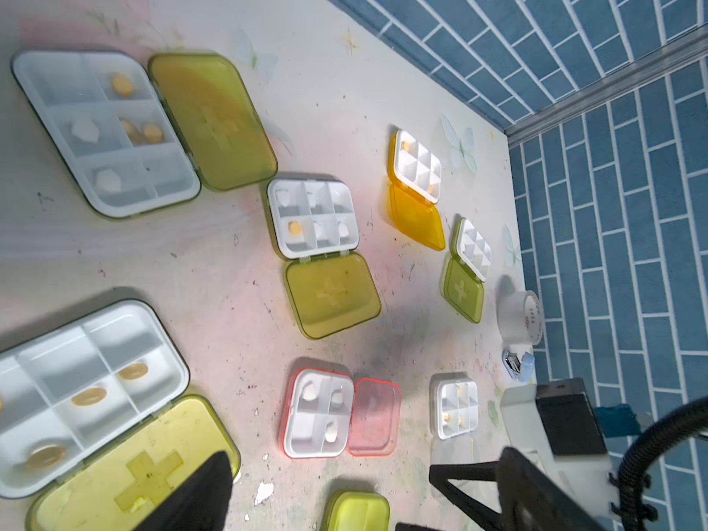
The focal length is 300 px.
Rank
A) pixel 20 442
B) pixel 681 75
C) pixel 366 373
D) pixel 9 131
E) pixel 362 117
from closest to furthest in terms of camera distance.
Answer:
1. pixel 20 442
2. pixel 9 131
3. pixel 366 373
4. pixel 362 117
5. pixel 681 75

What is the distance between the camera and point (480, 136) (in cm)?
59.2

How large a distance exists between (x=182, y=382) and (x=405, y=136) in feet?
1.173

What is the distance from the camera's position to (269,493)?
0.780ft

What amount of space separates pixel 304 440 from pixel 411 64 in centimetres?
49.1

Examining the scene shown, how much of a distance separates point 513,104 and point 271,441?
2.342 feet

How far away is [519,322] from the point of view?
50.0 centimetres

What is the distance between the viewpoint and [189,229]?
9.24 inches

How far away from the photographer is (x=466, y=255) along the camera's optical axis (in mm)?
462

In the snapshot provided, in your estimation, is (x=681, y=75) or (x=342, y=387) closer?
(x=342, y=387)

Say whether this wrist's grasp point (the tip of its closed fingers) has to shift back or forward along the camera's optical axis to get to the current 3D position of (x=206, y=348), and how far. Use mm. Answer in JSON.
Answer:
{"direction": "forward", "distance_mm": 136}

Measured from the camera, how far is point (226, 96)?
0.266 m

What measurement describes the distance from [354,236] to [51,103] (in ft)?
0.763

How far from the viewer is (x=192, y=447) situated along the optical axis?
20.9cm

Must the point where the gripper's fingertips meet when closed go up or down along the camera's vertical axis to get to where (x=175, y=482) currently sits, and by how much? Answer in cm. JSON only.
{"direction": "down", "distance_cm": 8.3}

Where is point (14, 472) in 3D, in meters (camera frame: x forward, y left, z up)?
(0.148, 0.170, -0.097)

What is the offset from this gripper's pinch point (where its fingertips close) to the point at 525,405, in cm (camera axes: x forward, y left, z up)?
(6.7, -9.2, -1.7)

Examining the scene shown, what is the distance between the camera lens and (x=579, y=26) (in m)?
0.465

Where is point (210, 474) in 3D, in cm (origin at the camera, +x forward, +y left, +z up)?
(7.8, 3.8, -5.3)

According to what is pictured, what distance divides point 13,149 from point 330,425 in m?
0.277

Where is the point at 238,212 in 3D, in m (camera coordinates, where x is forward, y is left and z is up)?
(0.261, 0.099, 0.041)

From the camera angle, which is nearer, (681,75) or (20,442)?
(20,442)

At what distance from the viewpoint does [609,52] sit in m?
0.517

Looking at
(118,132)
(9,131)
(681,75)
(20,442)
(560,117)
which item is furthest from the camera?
(560,117)

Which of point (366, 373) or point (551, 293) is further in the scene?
point (551, 293)

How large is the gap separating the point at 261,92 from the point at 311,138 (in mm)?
59

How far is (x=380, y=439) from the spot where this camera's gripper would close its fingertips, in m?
0.259
